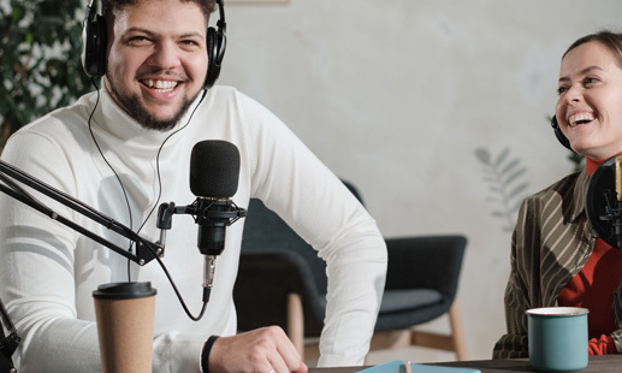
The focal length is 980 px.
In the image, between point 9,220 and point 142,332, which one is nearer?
point 142,332

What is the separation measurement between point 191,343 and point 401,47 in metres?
3.11

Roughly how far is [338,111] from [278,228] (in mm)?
655

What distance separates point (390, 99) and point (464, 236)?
736mm

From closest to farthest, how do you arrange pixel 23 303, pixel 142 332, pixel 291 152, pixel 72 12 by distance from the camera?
1. pixel 142 332
2. pixel 23 303
3. pixel 291 152
4. pixel 72 12

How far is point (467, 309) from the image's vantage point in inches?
173

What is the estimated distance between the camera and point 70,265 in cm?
165

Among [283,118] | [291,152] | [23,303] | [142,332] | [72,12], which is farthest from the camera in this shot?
[283,118]

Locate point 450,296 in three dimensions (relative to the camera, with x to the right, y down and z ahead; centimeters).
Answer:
(54, 42, 376)

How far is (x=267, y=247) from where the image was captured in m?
3.96

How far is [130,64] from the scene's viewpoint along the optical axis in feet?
5.99

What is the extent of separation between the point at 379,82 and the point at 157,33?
259 cm

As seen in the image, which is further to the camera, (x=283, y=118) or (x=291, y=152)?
(x=283, y=118)

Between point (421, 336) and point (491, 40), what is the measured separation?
137cm

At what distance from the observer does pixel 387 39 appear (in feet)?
14.2

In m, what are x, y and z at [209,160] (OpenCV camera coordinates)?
(-0.14, -0.04, 1.35)

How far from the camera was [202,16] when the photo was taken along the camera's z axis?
73.5 inches

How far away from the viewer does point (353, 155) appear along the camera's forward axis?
14.2 ft

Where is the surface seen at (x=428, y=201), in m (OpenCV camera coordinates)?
(0.53, 0.07, 4.37)

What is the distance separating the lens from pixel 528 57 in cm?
435

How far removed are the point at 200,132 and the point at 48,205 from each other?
0.38 meters

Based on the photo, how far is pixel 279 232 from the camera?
3988 mm

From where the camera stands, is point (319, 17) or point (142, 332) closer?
point (142, 332)
